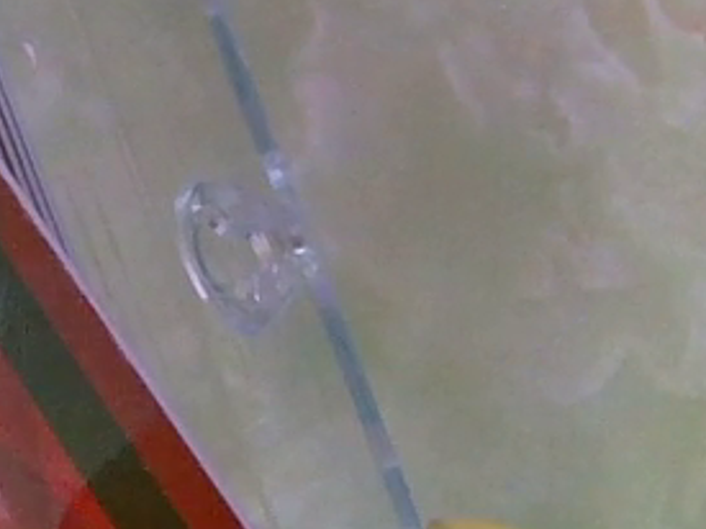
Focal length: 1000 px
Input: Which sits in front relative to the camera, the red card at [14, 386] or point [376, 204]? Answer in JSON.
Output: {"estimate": "red card at [14, 386]"}
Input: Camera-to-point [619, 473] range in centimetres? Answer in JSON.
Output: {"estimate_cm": 23.6}
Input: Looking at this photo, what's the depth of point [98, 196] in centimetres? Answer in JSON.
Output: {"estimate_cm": 18.7}
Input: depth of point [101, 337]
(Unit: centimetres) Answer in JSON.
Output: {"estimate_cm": 8.4}
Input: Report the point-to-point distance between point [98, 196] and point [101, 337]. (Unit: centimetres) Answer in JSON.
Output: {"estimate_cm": 10.9}
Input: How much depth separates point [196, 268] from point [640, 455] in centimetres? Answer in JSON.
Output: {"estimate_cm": 4.3}
